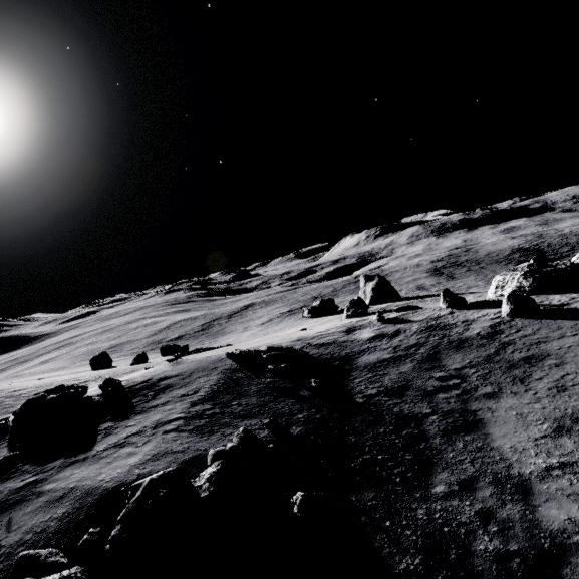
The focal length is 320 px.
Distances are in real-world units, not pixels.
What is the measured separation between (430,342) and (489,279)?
41634mm

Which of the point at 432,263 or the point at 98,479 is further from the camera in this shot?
the point at 432,263

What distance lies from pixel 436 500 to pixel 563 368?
27.0ft

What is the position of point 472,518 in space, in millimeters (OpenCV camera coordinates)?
(3879, 4895, 6794)

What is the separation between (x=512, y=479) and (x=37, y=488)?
1262cm

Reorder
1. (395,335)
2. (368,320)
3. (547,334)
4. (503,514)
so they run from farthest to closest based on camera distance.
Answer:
(368,320) > (395,335) > (547,334) > (503,514)

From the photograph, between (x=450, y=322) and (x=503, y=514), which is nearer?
(x=503, y=514)

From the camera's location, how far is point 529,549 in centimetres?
606

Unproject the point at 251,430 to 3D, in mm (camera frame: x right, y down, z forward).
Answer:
(-1158, 4277, 9476)

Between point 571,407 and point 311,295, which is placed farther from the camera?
point 311,295

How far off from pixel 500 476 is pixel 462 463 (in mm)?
828

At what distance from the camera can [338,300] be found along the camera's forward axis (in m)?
61.3

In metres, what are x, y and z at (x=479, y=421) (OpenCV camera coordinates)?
(5.81, 4.10, 9.91)

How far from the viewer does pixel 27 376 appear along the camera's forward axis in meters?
46.5

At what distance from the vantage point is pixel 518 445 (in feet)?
28.5

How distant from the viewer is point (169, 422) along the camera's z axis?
11.2m

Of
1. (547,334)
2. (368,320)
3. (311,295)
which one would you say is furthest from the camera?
(311,295)

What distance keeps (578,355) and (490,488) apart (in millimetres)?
8412

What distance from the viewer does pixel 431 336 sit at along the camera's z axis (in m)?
17.5

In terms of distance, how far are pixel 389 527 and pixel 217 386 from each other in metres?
8.91

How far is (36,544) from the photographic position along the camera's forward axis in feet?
22.9

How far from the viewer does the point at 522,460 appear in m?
8.19

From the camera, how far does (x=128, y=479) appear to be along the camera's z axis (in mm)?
8418
